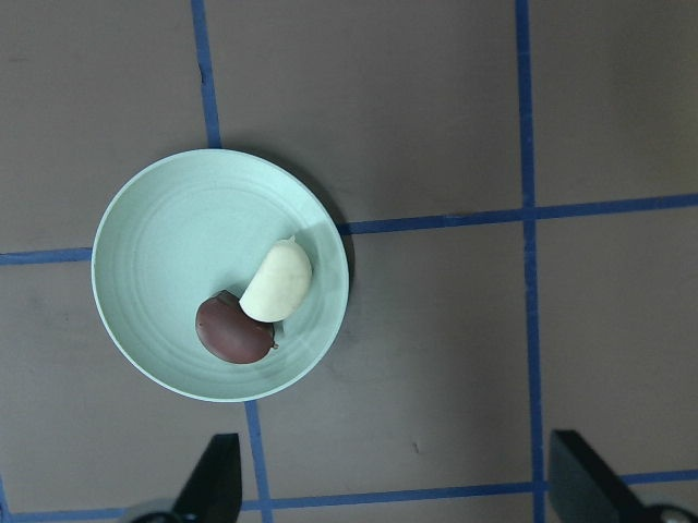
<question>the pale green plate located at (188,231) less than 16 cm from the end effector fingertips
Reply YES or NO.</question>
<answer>NO</answer>
